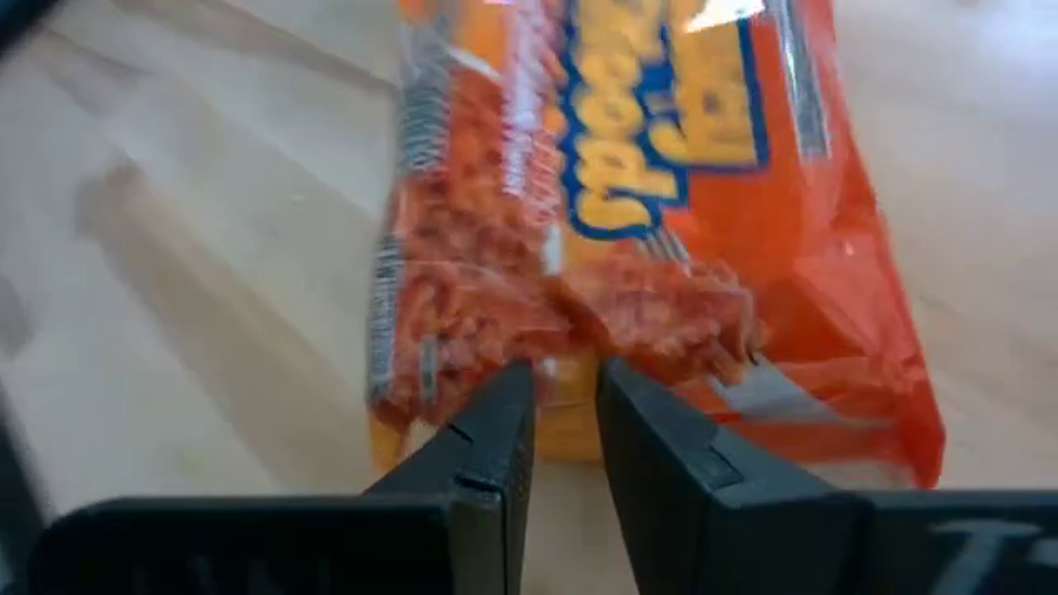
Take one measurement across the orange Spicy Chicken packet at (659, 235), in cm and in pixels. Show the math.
True span ≈ 10.2 cm
Edge pixels: (387, 226), (886, 243)
Span in the image = sqrt((886 - 387)^2 + (243 - 226)^2) = 499 px
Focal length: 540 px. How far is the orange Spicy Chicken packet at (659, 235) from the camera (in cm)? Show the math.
Depth = focal length * true span / span in the image = 540 * 10.2 / 499 = 11.0 cm
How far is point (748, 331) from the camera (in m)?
0.10
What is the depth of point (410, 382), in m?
0.11
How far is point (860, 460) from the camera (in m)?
0.10
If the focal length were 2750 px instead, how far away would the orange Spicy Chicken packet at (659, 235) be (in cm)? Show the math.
Depth = focal length * true span / span in the image = 2750 * 10.2 / 499 = 56.2 cm
